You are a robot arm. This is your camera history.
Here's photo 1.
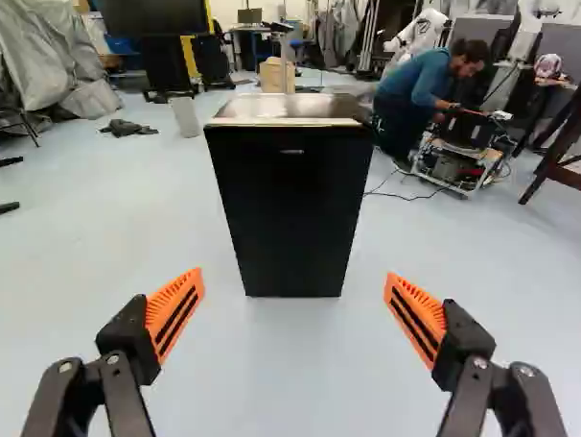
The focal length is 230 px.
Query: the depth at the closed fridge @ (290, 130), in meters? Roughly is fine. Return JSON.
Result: {"answer_m": 0.6}
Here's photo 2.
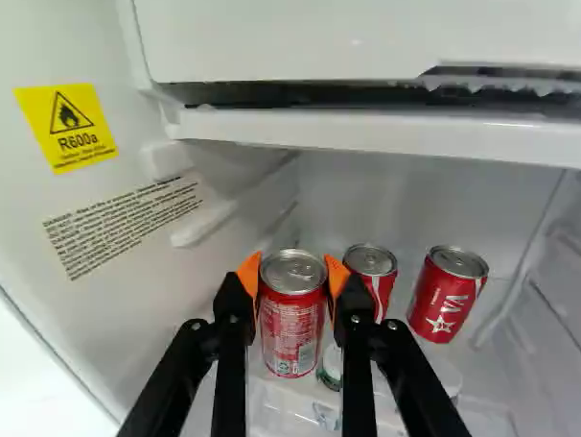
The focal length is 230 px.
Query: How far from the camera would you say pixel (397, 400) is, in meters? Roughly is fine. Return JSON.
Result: {"answer_m": 0.1}
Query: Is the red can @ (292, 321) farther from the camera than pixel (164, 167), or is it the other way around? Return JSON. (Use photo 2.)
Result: {"answer": "red can @ (292, 321)"}
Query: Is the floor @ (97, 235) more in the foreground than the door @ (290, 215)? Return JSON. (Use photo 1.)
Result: {"answer": false}
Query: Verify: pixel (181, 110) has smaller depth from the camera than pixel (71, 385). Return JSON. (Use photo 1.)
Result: {"answer": false}
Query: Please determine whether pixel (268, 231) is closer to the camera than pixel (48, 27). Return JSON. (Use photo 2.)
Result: {"answer": false}
